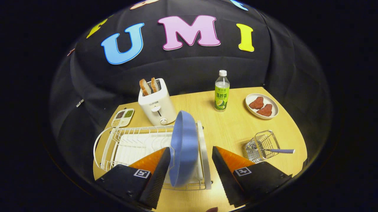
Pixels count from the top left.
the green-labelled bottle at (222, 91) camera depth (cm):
35.6
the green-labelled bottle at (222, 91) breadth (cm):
5.8
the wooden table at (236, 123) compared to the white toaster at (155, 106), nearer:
white toaster
